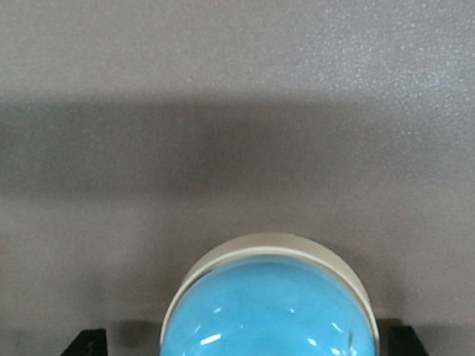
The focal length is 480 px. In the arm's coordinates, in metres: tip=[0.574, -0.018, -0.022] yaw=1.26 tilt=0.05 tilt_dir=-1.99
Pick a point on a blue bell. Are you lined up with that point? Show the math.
Blue bell: at (270, 350)
Where the gripper would land: (247, 336)
Gap right in the image ≈ 0.011 m
Gap up in the image ≈ 0.020 m (measured in the arm's xy plane; from this camera angle, the point appears below the landing spot)
Image right, in the arm's axes = (cos(yaw), sin(yaw)) = (cos(1.26), sin(1.26)) = (0.306, 0.952)
Image up, in the arm's axes = (-sin(yaw), cos(yaw)) = (-0.952, 0.306)
Move = gap right × image right + gap up × image up = 0.011 × (0.306, 0.952) + 0.020 × (-0.952, 0.306) = (-0.016, 0.017) m
Goal = tip + move = (0.574, -0.018) + (-0.016, 0.017) = (0.558, -0.001) m
Length of the move = √((-0.016)² + 0.017²) = 0.023 m
Lined up (within 0.02 m)? 0.023 ≥ 0.02, so no
